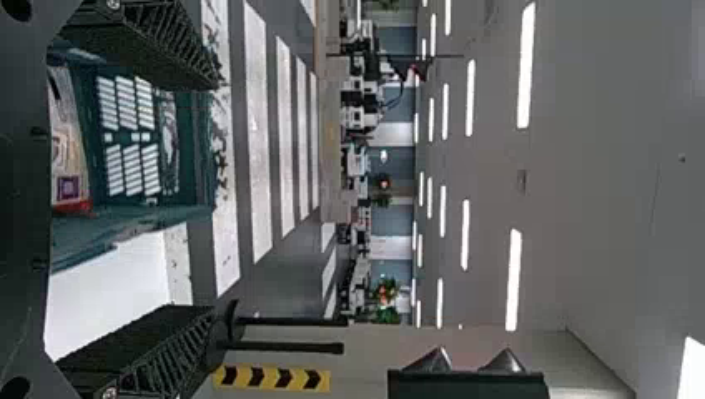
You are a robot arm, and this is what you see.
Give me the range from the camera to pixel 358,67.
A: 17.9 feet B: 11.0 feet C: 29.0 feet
C
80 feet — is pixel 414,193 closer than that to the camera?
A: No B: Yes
B
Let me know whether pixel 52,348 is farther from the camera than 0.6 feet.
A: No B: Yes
B
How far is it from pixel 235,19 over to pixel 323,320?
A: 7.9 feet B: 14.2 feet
A
